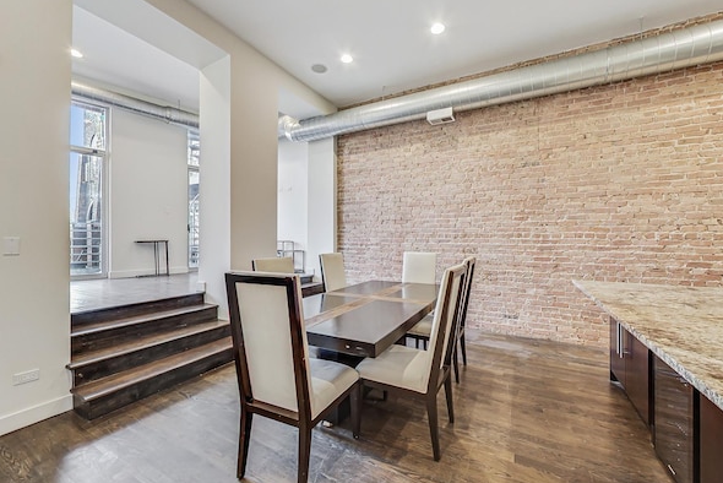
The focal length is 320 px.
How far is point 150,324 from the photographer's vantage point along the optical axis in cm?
301

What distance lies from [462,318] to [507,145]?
2.46m

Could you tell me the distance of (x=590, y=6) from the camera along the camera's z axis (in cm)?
297

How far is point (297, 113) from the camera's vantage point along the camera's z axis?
510 cm

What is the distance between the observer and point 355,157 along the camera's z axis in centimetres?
525

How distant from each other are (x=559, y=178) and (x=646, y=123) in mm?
945

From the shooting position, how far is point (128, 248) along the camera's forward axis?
5.53 meters

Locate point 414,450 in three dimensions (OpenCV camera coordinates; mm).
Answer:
(312, 1214, 1834)

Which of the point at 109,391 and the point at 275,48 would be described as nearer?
the point at 109,391

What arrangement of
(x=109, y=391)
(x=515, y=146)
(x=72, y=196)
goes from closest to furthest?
(x=109, y=391), (x=515, y=146), (x=72, y=196)

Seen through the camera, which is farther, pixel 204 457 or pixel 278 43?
pixel 278 43

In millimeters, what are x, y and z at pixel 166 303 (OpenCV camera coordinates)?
(-1991, 639, 3367)

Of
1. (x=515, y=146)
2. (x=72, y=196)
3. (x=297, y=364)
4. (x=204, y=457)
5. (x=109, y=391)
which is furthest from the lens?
(x=72, y=196)

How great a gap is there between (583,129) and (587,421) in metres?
3.12

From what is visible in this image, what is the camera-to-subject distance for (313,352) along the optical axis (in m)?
2.62

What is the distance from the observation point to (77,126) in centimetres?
515

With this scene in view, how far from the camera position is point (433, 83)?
455 cm

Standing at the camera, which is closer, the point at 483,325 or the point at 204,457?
the point at 204,457

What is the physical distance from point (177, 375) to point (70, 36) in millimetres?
2639

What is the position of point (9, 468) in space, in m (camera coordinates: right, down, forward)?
(-1.85, 1.20, 1.74)

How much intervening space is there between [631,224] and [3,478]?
5.25 metres

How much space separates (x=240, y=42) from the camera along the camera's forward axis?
365cm

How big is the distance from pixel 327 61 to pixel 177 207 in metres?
4.03
